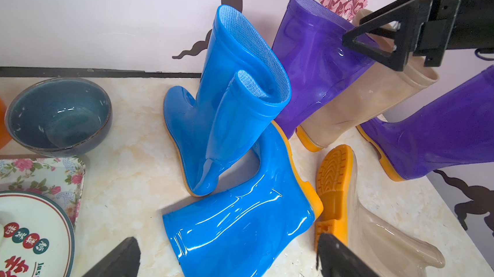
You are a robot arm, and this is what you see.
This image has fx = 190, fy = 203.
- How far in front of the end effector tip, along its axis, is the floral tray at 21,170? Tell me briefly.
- Approximately 19.6 cm.
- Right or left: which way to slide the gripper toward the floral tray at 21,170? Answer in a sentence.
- I'm going with left.
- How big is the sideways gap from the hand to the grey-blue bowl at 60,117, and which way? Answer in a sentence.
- That's 30.3 cm left.
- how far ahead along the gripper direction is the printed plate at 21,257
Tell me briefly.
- Approximately 10.4 cm.
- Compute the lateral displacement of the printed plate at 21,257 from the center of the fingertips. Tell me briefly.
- Best guess: 27.8 cm left.
